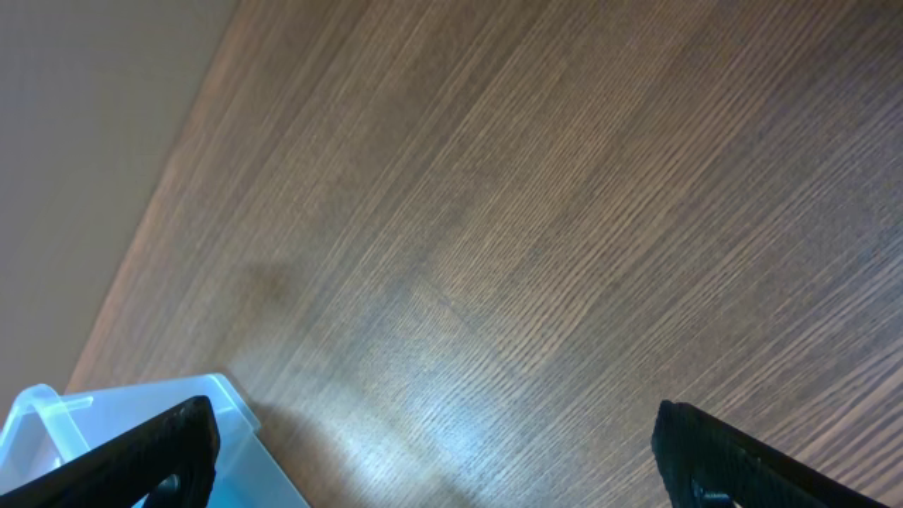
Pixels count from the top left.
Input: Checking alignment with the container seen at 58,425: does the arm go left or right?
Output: left
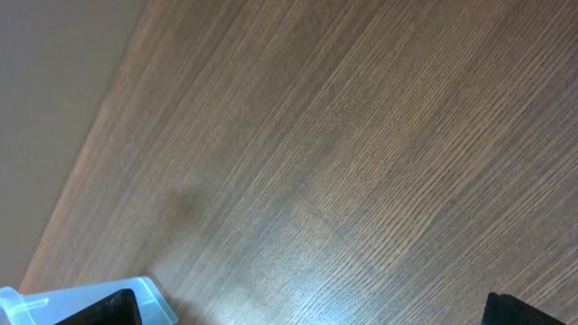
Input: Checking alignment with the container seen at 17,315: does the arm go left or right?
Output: left
